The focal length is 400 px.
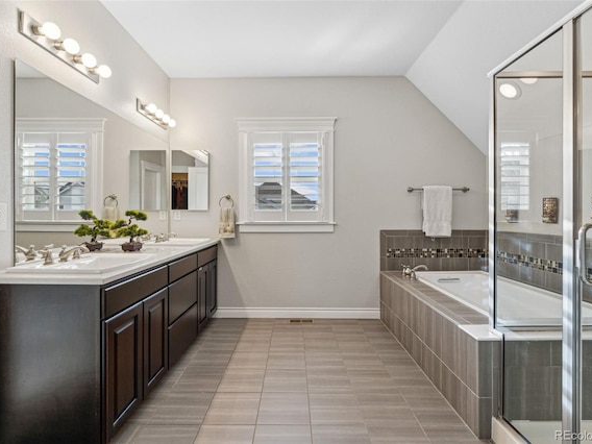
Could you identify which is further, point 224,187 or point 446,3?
point 224,187

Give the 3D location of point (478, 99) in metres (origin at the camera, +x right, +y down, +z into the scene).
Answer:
(1.56, -1.05, 3.44)

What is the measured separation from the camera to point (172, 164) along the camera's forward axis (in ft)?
13.5

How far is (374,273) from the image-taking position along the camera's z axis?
417 centimetres

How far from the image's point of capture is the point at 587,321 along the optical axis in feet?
5.27

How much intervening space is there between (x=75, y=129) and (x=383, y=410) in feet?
7.98

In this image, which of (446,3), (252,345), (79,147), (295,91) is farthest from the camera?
(295,91)

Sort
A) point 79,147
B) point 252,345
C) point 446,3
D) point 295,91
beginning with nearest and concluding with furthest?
point 79,147
point 446,3
point 252,345
point 295,91

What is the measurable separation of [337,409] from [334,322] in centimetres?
177

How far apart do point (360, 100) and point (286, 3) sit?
1.60 meters

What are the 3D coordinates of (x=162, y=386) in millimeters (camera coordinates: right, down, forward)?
(-863, 1057, 2549)

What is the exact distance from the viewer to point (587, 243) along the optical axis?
1.57 m

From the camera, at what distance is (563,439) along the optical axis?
162cm

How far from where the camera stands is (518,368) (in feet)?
6.32

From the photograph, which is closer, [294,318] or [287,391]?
[287,391]

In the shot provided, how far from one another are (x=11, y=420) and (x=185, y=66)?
321cm

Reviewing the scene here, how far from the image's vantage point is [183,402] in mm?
2341

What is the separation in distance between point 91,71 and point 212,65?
1481 millimetres

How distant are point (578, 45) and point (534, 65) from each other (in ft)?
0.93

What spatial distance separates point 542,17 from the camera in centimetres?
237

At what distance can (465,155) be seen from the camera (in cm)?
415

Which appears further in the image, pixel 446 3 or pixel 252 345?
pixel 252 345

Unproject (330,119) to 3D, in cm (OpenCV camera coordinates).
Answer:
(36, -105, 411)
